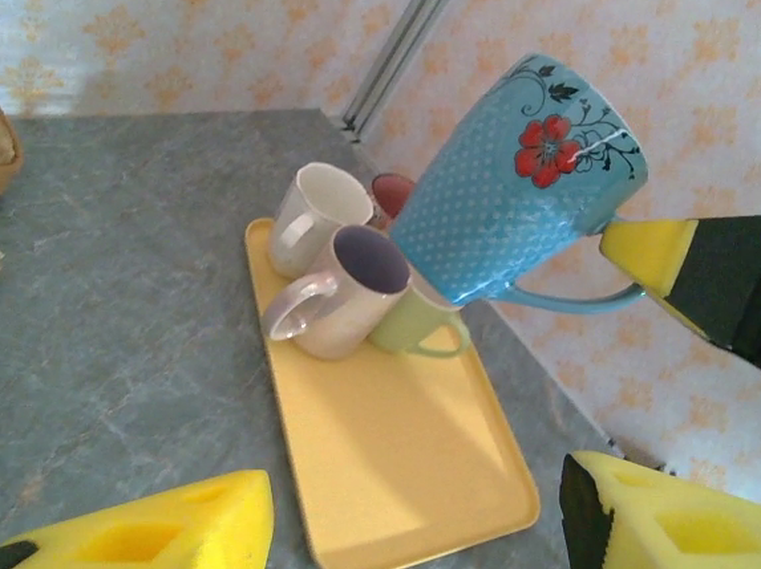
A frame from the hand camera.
Query: gripper has to go left to reach the blue mug?
Result: No
Query: Is the yellow tray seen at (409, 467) positioned less than 90 centimeters from the arm's fingertips?
Result: Yes
Query: How far must the end effector move forward until its tips are level with the blue mug?
Result: 14.4 centimeters
